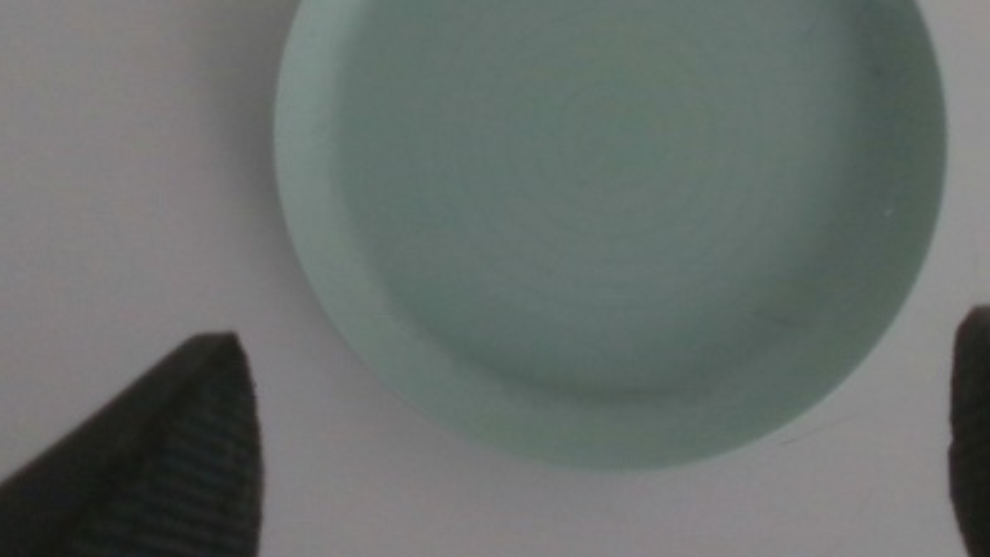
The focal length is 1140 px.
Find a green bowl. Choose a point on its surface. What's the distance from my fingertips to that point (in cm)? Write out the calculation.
Where the fingertips would meet: at (611, 416), depth ≈ 11.9 cm
Green bowl: at (613, 132), depth ≈ 33.6 cm
Forward = object depth − fingertip depth = 33.6 − 11.9 = 21.7 cm
Right of the fingertips ≈ 0.8 cm
Down from the fingertips ≈ -2.7 cm
Total distance = √(forward² + right² + down²) = √(21.7² + 0.8² + (-2.7)²) = 21.9 cm
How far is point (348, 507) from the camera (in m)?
0.328
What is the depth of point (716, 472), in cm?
33.2
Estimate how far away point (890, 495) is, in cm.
33.3
